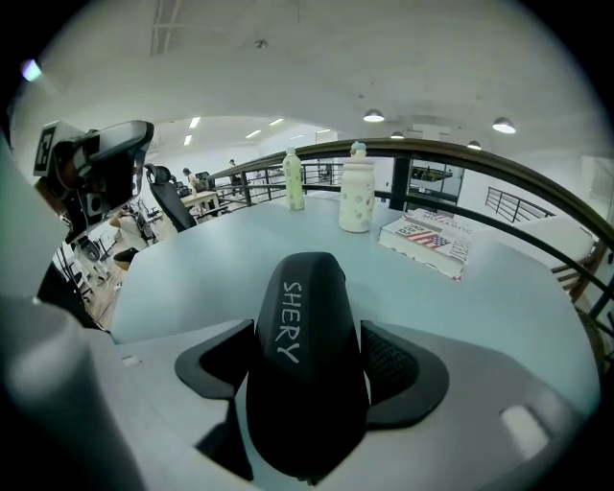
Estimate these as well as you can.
**Straight-line distance, the surface at 370,310 to the surface at 348,187, in cm? Just the number.**
25.0

**Straight-line distance, the surface at 342,232 to the surface at 223,313, in cm? Just the number.**
30.6

**Straight-line distance, the surface at 419,268 to the surface at 278,158, in cm? Just the number.**
100.8

**Is the surface at 370,310 more in the foreground than the surface at 278,158? (yes/no)**
yes

**Let me know how far beyond the surface at 348,187 the surface at 342,232 sits along the viewing direction. [cm] Just the number.**
6.1

**Going by depth from the camera, is the surface at 373,238 the nearer one relative to the surface at 419,268? (yes/no)**
no

**Would the surface at 223,313 be more than 40 centimeters from the camera in this shot? (yes/no)**
no

